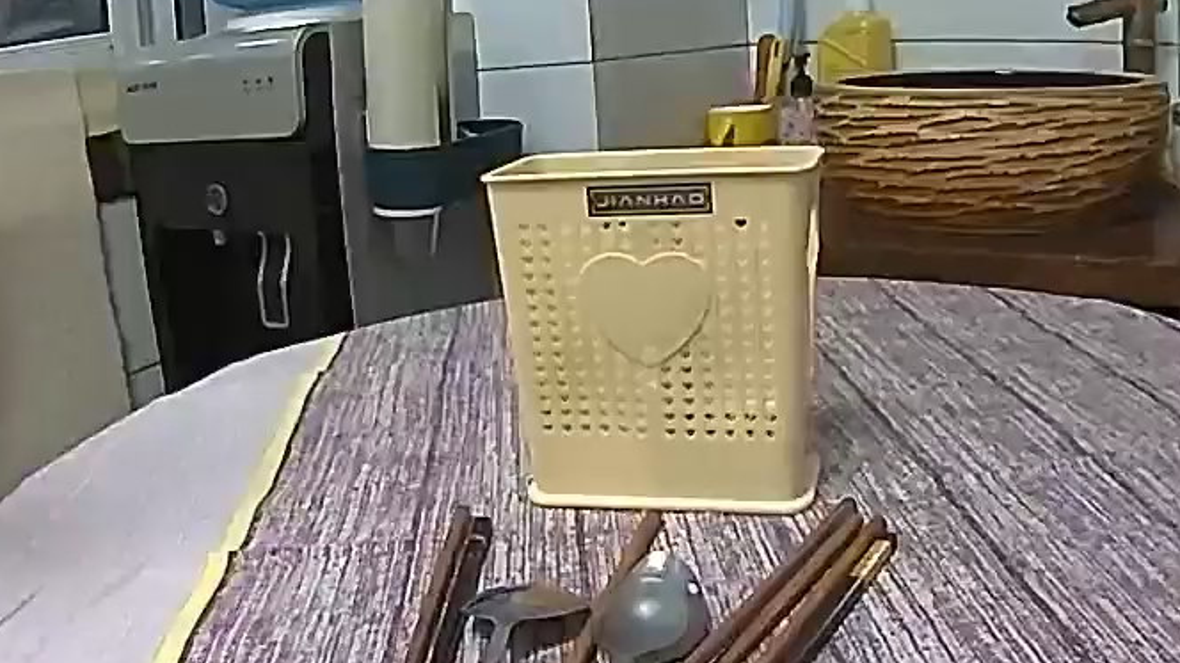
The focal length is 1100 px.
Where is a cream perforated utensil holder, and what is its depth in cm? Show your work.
Position in the image: (658, 278)
Opposite edges: (509, 328), (813, 328)
Size in the image = 813 - 509 = 304 px
Physical size ≈ 13.4 cm
Depth = focal length · physical size / size in the image = 1100 · 13.4 / 304 = 48.5 cm
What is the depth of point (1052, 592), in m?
0.40
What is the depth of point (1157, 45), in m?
1.27
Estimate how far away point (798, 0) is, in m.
1.45
